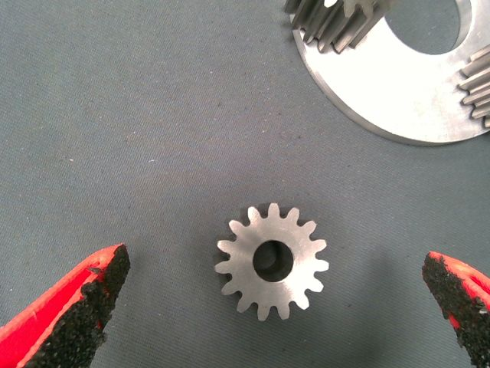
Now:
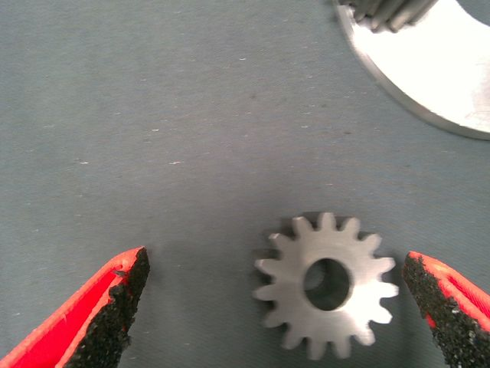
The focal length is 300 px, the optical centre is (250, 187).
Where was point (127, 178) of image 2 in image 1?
[108, 173]
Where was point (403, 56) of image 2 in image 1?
[345, 73]
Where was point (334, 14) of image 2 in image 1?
[290, 36]
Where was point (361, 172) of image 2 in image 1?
[310, 171]
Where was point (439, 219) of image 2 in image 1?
[374, 211]
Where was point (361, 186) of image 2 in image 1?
[309, 182]
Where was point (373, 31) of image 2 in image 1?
[320, 51]
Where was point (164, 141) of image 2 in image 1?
[141, 142]
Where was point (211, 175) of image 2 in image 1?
[181, 172]
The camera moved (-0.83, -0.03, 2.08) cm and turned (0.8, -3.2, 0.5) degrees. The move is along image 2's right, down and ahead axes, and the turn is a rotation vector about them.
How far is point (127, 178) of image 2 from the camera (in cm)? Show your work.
Same point in image 1: (108, 173)
Lens distortion: small
With the camera's turn undone = (108, 173) rotated by (-0.8, 3.2, -0.5) degrees = (128, 179)
Shift in x = 128 - 127 = 1 px, too small to triangulate
Estimated depth ≈ 11.0 cm
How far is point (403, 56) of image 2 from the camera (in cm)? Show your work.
Same point in image 1: (345, 73)
Lens distortion: small
With the camera's turn undone = (345, 73) rotated by (-0.8, 3.2, -0.5) degrees = (362, 75)
Shift in x = 362 - 403 = -41 px
Pixels from centre = 362 - 250 = 112 px
Depth = (focal length · move right - pixels from centre · move ahead) / shift = (300 · (-0.83) - 112 · 2.08) / (-41) = (-249 - 232.96) / (-41) = -481.96 / (-41) = 11.8 cm
